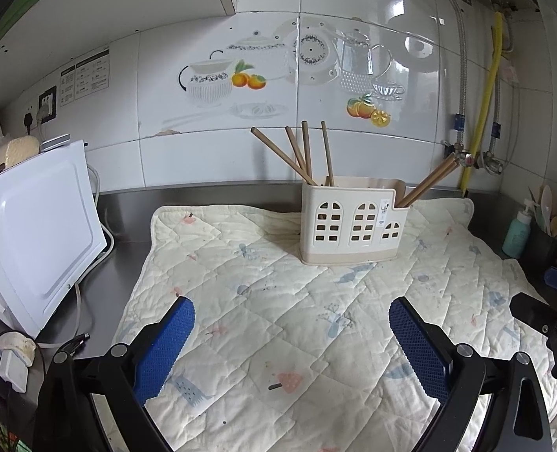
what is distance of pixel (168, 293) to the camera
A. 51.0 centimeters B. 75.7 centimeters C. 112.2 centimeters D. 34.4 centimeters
D
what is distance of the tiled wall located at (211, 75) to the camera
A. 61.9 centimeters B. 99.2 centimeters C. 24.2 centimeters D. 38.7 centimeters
D
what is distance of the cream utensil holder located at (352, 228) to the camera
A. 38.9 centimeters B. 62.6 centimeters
A
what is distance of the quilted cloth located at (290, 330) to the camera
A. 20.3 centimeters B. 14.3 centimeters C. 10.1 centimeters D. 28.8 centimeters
D
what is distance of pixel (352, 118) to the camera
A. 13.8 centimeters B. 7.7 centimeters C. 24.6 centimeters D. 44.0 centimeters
D
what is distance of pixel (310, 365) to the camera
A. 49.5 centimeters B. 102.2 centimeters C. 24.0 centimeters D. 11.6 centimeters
C
